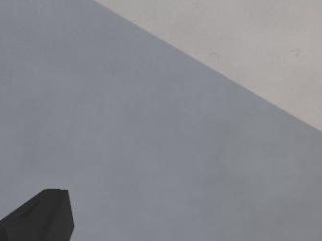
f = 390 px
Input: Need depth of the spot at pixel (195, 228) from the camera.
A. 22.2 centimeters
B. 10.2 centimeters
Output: A. 22.2 centimeters
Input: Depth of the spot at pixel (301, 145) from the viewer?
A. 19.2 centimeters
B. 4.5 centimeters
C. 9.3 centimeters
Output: A. 19.2 centimeters
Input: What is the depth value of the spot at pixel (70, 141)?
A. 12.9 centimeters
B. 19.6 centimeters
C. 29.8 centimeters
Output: B. 19.6 centimeters
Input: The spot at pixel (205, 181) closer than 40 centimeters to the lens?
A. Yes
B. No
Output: A. Yes
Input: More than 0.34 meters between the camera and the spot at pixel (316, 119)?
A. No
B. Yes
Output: A. No
